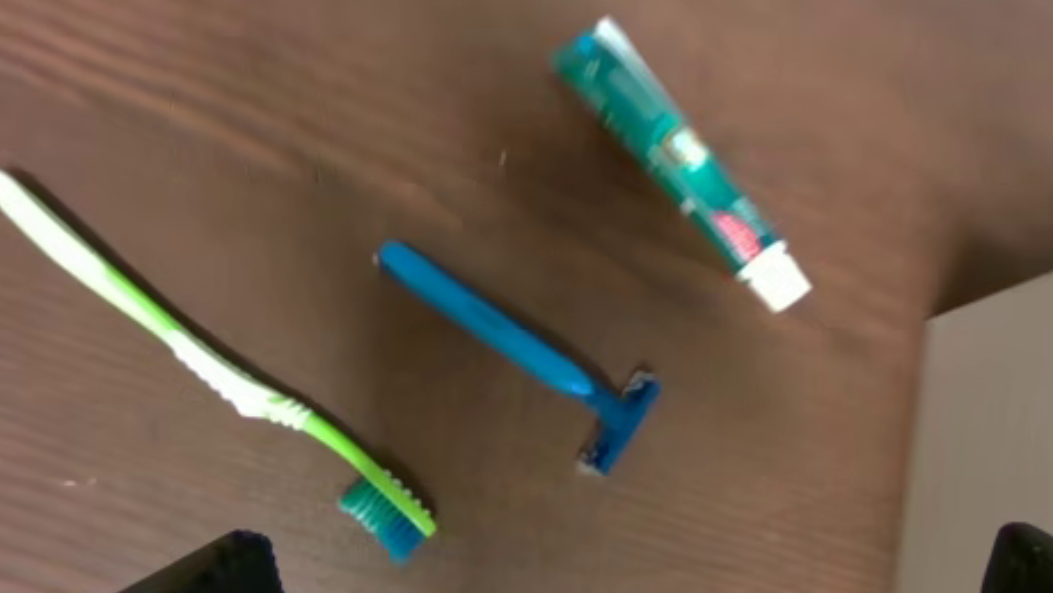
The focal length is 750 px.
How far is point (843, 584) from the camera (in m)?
0.288
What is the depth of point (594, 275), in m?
0.296
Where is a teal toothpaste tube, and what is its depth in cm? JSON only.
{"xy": [600, 65], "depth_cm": 31.0}
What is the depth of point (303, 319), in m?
0.262
